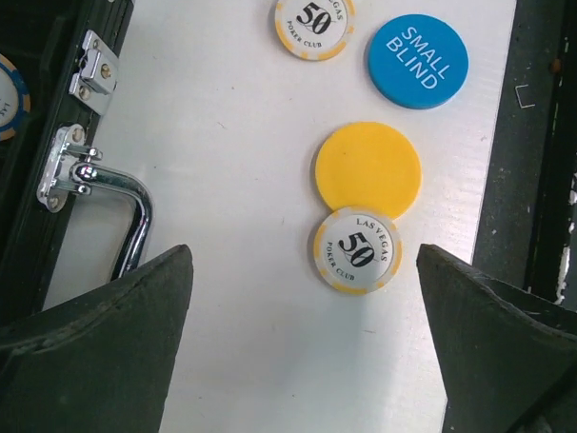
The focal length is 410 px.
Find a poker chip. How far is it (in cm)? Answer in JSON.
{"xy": [356, 240], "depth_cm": 18.4}
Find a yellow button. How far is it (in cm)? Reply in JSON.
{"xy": [368, 161], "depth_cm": 19.3}
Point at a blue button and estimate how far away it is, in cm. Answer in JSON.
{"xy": [418, 52], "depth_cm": 20.4}
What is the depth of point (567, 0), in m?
0.23
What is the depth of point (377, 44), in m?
0.20
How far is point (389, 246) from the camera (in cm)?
18.4
